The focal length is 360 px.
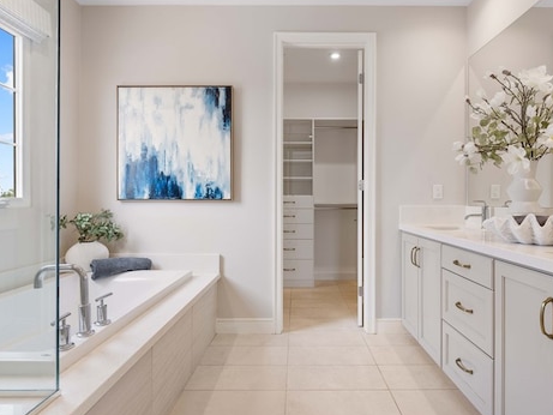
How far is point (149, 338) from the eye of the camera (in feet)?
5.06

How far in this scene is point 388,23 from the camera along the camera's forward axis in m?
2.71

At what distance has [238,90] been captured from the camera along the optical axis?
2.79 meters

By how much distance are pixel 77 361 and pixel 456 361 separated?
170 cm

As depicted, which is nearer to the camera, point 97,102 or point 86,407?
point 86,407

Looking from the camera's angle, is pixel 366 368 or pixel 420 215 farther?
pixel 420 215

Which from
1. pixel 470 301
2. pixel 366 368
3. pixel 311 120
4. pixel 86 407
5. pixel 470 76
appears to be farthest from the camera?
pixel 311 120

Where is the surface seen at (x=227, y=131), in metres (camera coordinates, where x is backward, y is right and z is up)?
(-2.77, -0.37, 0.59)

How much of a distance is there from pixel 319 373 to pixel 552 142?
173 centimetres

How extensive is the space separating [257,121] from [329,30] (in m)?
0.90

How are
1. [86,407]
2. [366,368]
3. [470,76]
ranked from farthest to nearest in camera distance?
[470,76]
[366,368]
[86,407]

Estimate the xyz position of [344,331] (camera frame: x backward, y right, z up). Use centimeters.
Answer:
(-281, 55, -99)

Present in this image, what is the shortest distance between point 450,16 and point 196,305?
9.35 ft

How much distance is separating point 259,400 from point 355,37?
8.38 ft

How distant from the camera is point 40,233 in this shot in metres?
1.23

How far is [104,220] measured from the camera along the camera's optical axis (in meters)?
2.77

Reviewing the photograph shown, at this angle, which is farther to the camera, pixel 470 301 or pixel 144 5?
pixel 144 5

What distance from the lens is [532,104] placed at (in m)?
1.77

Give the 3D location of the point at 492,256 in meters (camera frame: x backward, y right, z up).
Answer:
(-1.44, 0.91, -0.20)

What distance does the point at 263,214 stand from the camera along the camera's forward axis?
2.79 metres

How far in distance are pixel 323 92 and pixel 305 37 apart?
185 cm

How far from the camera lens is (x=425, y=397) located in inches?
72.4

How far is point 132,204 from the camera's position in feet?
9.41
